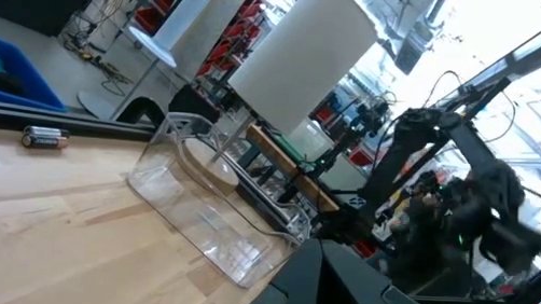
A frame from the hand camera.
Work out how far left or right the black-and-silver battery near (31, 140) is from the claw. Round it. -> 29cm to the left.
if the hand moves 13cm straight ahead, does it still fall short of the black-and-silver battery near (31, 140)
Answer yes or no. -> Yes.
